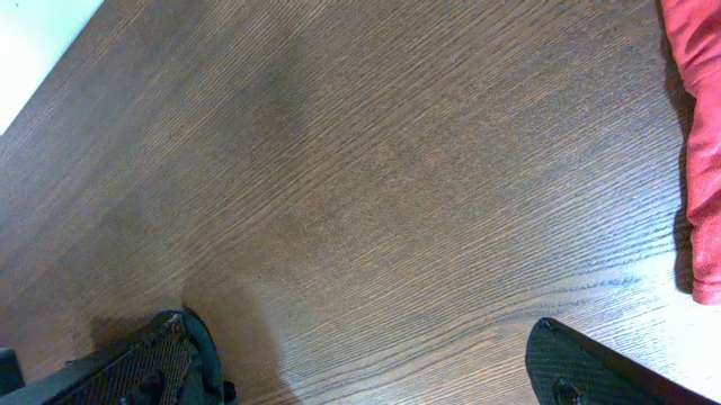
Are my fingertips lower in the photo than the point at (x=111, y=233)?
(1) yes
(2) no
(1)

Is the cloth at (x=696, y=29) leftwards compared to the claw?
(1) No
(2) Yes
(1)

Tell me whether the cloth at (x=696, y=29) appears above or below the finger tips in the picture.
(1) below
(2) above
(2)

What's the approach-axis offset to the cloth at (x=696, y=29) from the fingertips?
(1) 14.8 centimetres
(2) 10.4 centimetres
(1)

